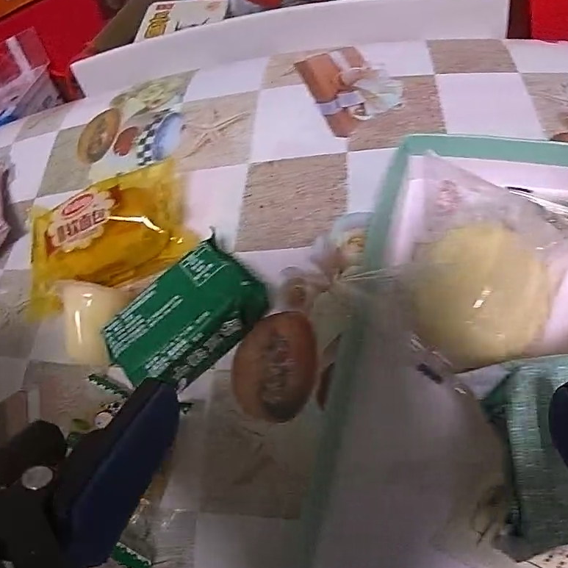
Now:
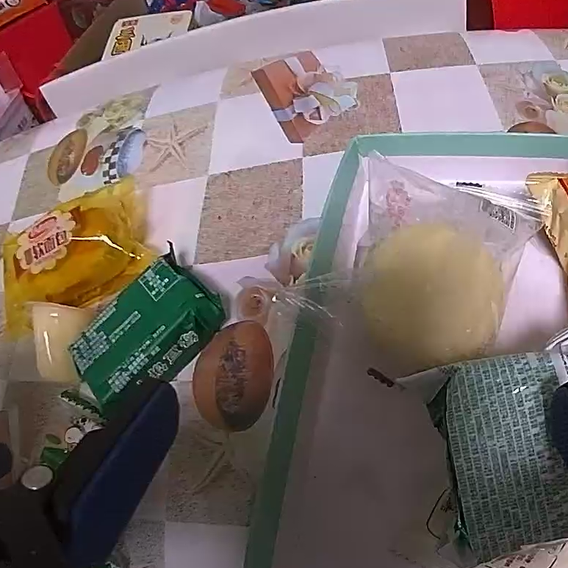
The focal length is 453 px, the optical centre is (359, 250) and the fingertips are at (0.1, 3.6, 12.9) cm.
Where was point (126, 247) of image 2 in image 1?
[166, 230]
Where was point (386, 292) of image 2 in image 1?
[442, 288]
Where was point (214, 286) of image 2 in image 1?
[257, 275]
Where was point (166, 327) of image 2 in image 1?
[211, 313]
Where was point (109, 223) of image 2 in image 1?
[148, 204]
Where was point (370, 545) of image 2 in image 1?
[413, 539]
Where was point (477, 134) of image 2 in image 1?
[527, 141]
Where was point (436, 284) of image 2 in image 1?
[491, 283]
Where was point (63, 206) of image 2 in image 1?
[100, 185]
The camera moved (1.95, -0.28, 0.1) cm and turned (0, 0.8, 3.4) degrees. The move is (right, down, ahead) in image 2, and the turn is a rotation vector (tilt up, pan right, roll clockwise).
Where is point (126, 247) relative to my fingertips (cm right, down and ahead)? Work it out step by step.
Same point in image 1: (166, 230)
Lens distortion: too large to triangulate
Depth: about 21.9 cm
Right of the camera: about -12.5 cm
Down from the camera: about -0.2 cm
From the fingertips = (right, down, depth) - fingertips = (-12.5, -0.2, 21.9) - (0.1, 3.6, 12.9) = (-12.6, -3.8, 9.0) cm
Is that point where the fingertips would close? no
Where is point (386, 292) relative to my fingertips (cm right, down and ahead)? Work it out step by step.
Same point in image 1: (442, 288)
Lens distortion: small
With the camera's turn undone = (442, 288) rotated by (0, -0.8, -3.4) degrees = (438, 283)
Parallax in x = 438 - 386 = 52 px
Pixels from centre = 438 - 359 = 79 px
Depth = (focal length * move right - pixels from centre * move ahead) / parallax = (453 * 1.95 - 79 * 0.1) / 52 = (883.35 - 7.9) / 52 = 875.45 / 52 = 16.8 cm
Right of the camera = (x - centre x) * depth / focal length = (386 - 359) * 16.8 / 453 = 1.0 cm
Down from the camera = (y - centre y) * depth / focal length = (292 - 250) * 16.8 / 453 = 1.6 cm
From the fingertips = (right, down, depth) - fingertips = (1.0, 1.6, 16.8) - (0.1, 3.6, 12.9) = (0.9, -2.0, 3.9) cm
Is that point where the fingertips would close? no
